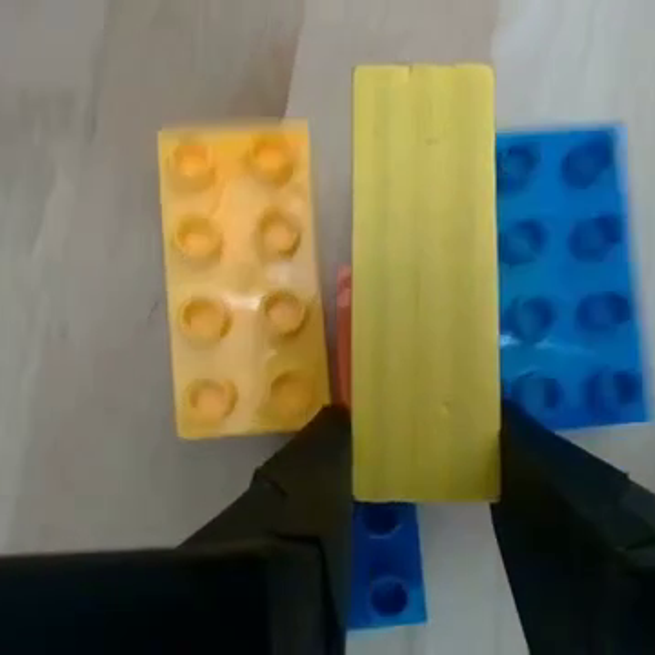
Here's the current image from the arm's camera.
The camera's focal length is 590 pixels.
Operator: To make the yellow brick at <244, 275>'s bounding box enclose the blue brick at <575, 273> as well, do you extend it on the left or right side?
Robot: Right
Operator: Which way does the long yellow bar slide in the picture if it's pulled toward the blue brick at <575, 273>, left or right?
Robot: Right
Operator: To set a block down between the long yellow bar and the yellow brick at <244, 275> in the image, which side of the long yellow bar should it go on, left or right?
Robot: Left
